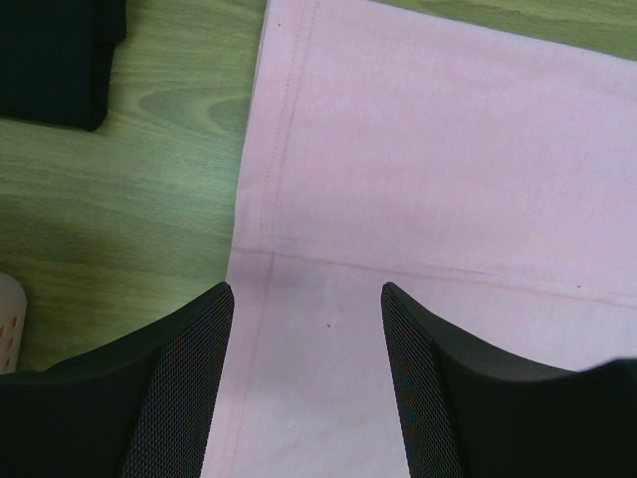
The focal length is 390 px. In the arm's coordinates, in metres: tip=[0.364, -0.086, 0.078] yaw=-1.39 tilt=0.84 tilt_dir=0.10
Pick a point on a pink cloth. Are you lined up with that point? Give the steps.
Pink cloth: pixel (450, 159)
Spot straight below the gripper: (301, 267)
Error right in the image ≈ 0.084 m
Error up in the image ≈ 0.059 m
Image right, in the arm's axes = (cos(yaw), sin(yaw)) = (cos(-1.39), sin(-1.39)) = (0.180, -0.984)
Image up, in the arm's axes = (-sin(yaw), cos(yaw)) = (0.984, 0.180)
Move = error right * image right + error up * image up = 0.084 * (0.180, -0.984) + 0.059 * (0.984, 0.180) = (0.073, -0.072) m
Target = tip + move = (0.364, -0.086) + (0.073, -0.072) = (0.437, -0.158) m
Distance to move = sqrt(0.073^2 + (-0.072)^2) = 0.103 m
Lined up (within 0.02 m)? 0.103 >= 0.02, so no
